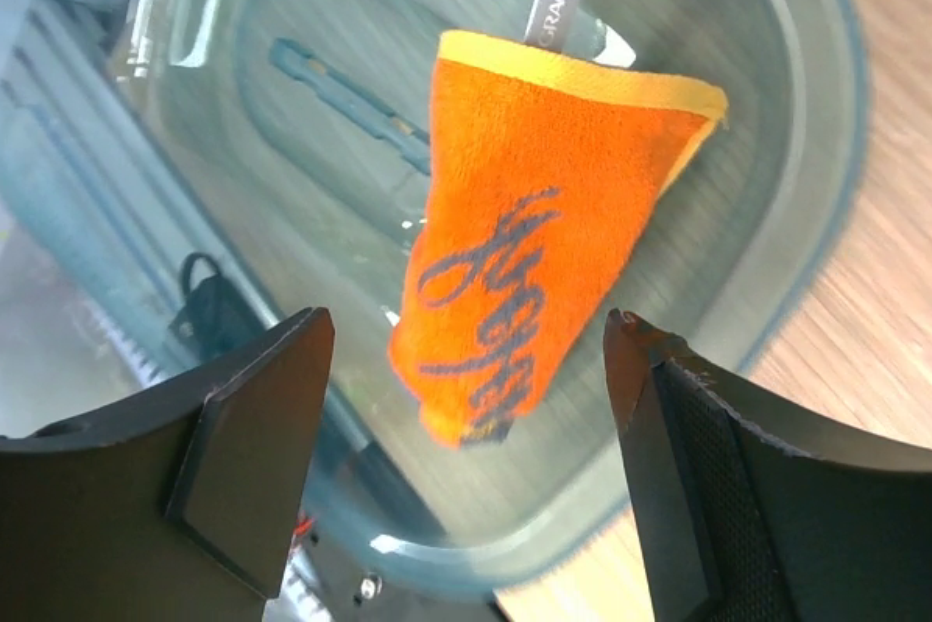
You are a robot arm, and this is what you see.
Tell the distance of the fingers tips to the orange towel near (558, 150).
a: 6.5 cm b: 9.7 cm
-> a
